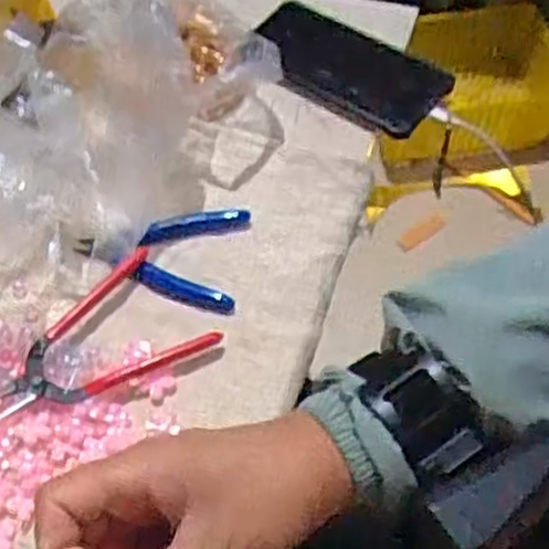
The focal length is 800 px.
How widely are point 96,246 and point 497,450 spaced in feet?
1.028

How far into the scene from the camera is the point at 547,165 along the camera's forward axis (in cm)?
127.0

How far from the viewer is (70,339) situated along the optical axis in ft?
1.666

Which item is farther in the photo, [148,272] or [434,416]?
[148,272]

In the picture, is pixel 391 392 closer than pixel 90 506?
No

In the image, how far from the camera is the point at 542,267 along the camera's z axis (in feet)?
1.203

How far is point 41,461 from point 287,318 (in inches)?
7.17

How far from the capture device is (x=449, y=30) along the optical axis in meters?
1.355

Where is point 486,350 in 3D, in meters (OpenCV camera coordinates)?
(0.089, 0.033, 0.351)

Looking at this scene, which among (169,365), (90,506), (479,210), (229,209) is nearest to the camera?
(90,506)

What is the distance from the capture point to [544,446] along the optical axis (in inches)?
14.04

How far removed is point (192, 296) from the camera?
0.536 m

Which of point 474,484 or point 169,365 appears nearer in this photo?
point 474,484

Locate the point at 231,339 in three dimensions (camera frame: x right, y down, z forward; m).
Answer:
(-0.028, 0.043, 0.521)

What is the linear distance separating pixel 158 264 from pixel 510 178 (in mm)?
839

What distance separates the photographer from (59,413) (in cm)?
47.7

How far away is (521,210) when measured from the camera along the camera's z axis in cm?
126.5

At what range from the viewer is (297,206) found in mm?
587

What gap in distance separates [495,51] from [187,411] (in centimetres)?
103.9

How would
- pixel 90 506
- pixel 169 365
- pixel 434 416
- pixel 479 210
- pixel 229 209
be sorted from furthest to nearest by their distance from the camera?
pixel 479 210, pixel 229 209, pixel 169 365, pixel 434 416, pixel 90 506

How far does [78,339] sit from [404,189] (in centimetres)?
83.2

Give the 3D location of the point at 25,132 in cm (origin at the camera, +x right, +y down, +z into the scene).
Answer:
(-16.5, -9.5, 52.8)

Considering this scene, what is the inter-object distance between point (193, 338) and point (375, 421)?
20.2 centimetres
